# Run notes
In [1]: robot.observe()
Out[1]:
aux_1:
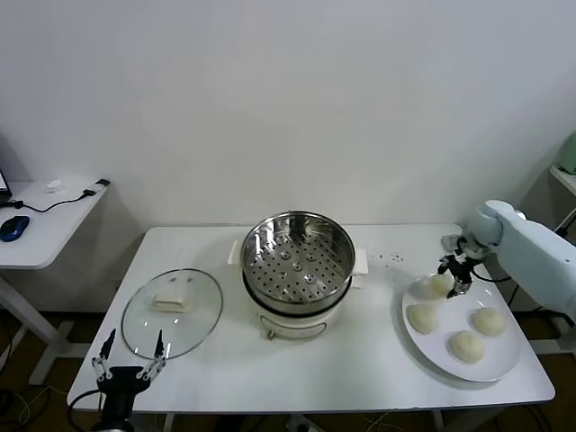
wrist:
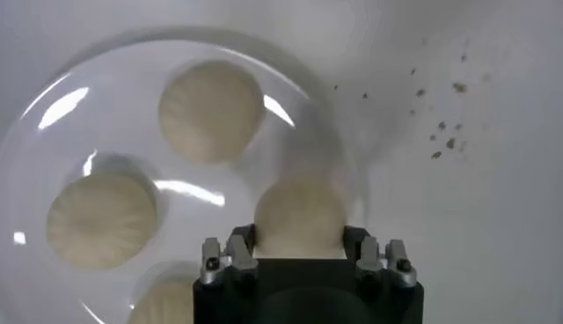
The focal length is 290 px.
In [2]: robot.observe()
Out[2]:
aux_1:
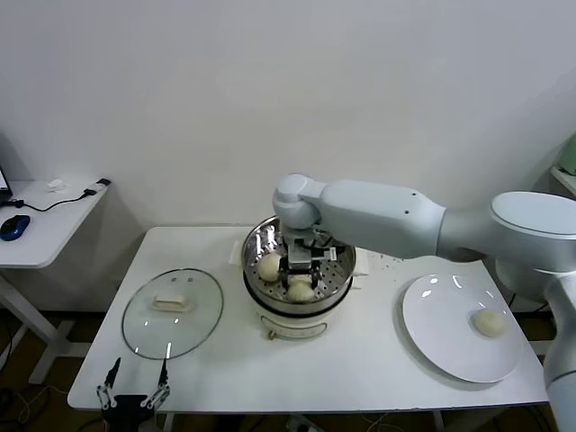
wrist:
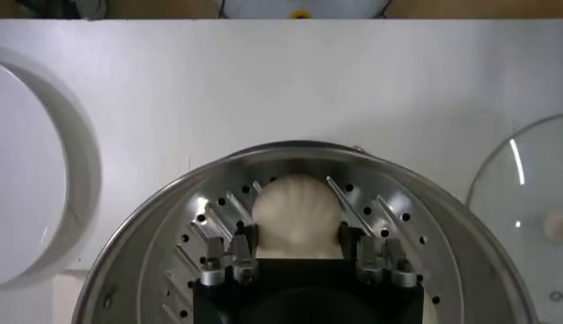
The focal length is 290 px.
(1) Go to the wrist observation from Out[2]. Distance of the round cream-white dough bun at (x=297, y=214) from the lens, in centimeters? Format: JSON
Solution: {"estimate_cm": 22.2}
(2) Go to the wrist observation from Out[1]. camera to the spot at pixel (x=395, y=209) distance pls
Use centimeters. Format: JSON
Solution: {"estimate_cm": 31.5}
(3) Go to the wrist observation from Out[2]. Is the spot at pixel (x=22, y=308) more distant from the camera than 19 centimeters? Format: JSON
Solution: {"estimate": true}
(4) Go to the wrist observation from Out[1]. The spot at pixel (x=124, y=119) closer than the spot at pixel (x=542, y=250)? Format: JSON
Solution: {"estimate": true}
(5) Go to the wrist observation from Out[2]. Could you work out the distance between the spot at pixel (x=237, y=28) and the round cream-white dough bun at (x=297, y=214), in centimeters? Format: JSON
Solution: {"estimate_cm": 27.1}
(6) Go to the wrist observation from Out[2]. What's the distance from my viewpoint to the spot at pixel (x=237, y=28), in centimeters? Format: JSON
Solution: {"estimate_cm": 37.2}
